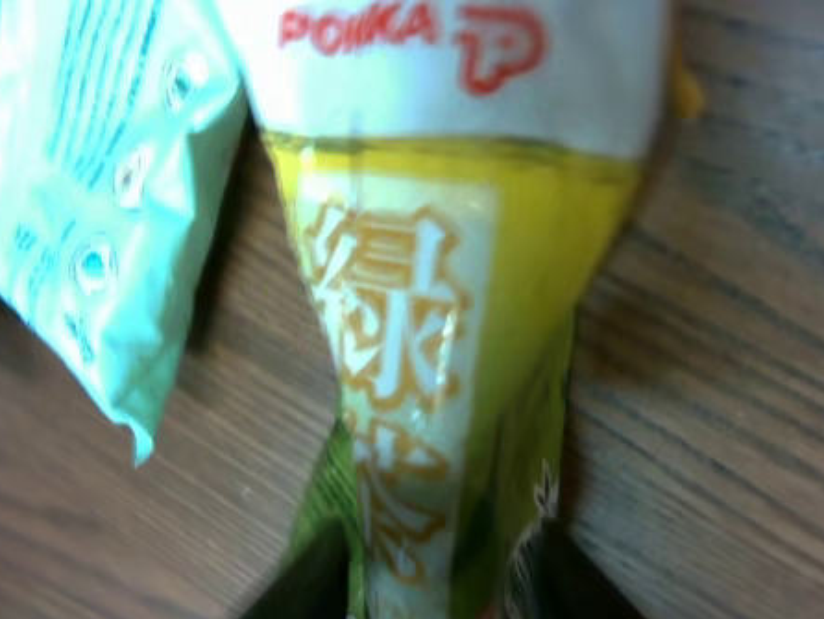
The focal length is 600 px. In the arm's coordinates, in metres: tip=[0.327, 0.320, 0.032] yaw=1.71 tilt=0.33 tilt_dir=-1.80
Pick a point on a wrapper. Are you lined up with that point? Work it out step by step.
Wrapper: at (459, 117)
Going straight down, the gripper lands at: (438, 550)
Gap right in the picture ≈ 0.007 m
Gap up in the picture ≈ 0.064 m
Picture right, in the arm's axes = (cos(yaw), sin(yaw)) = (cos(1.71), sin(1.71)) = (-0.139, 0.990)
Picture up, in the arm's axes = (-sin(yaw), cos(yaw)) = (-0.990, -0.139)
Move = gap right × picture right + gap up × picture up = 0.007 × (-0.139, 0.990) + 0.064 × (-0.990, -0.139) = (-0.064, -0.002) m
Target = tip + move = (0.327, 0.320) + (-0.064, -0.002) = (0.263, 0.318) m
Distance to move = √((-0.064)² + (-0.002)²) = 0.064 m
Lined up (within 0.02 m)? 0.064 ≥ 0.02, so no
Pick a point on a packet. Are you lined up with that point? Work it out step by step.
Packet: at (85, 109)
Going straight down, the gripper lands at: (438, 550)
Gap right in the picture ≈ -0.070 m
Gap up in the picture ≈ 0.066 m
Picture right, in the arm's axes = (cos(yaw), sin(yaw)) = (cos(1.71), sin(1.71)) = (-0.139, 0.990)
Picture up, in the arm's axes = (-sin(yaw), cos(yaw)) = (-0.990, -0.139)
Move = gap right × picture right + gap up × picture up = -0.070 × (-0.139, 0.990) + 0.066 × (-0.990, -0.139) = (-0.056, -0.078) m
Target = tip + move = (0.327, 0.320) + (-0.056, -0.078) = (0.271, 0.242) m
Distance to move = √((-0.056)² + (-0.078)²) = 0.096 m
Lined up (within 0.02 m)? 0.096 ≥ 0.02, so no
